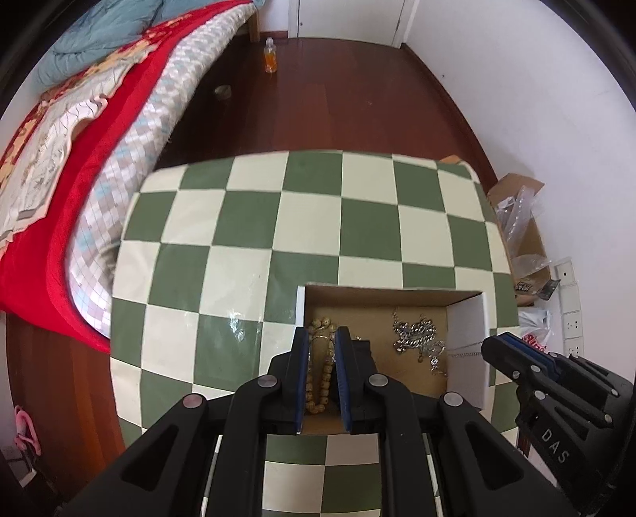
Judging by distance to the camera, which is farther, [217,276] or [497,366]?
[217,276]

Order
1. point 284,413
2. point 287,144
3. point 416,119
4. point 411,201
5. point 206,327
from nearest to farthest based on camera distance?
point 284,413, point 206,327, point 411,201, point 287,144, point 416,119

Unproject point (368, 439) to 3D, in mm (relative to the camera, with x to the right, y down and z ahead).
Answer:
(53, 183, 212)

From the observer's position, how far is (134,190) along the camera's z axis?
0.306 metres

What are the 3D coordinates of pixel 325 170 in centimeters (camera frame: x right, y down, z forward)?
(0.7, -13.0, 30.4)

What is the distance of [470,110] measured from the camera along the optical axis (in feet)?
2.881

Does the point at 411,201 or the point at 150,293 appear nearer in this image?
the point at 150,293

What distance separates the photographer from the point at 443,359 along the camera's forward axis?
242mm

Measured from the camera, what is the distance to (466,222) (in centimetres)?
30.0

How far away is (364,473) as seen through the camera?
0.649ft

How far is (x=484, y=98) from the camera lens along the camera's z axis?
0.743 metres

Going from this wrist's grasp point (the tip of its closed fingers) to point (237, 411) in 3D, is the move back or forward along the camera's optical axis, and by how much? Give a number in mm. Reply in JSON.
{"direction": "back", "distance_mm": 71}

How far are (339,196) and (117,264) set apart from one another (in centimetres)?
31.2

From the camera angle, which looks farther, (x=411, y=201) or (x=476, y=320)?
(x=411, y=201)

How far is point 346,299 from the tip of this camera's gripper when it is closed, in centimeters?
9.9

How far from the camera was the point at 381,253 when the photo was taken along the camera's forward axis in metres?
0.275

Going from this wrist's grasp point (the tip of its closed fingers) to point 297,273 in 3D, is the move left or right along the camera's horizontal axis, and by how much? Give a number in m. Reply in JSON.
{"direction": "left", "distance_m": 0.024}

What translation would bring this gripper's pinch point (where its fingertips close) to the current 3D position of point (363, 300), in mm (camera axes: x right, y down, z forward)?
(42, -5, 98)

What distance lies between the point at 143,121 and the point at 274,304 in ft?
1.498

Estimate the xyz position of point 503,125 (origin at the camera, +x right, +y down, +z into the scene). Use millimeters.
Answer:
(796, -624, 687)

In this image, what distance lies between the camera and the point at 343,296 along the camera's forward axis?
21.6 centimetres

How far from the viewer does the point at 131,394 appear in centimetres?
20.0

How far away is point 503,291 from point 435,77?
1.587 metres

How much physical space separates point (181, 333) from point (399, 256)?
26.4 centimetres

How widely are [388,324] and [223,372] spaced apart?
0.182m

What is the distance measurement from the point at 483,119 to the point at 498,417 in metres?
1.219

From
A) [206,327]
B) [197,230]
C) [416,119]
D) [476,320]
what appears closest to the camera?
[476,320]
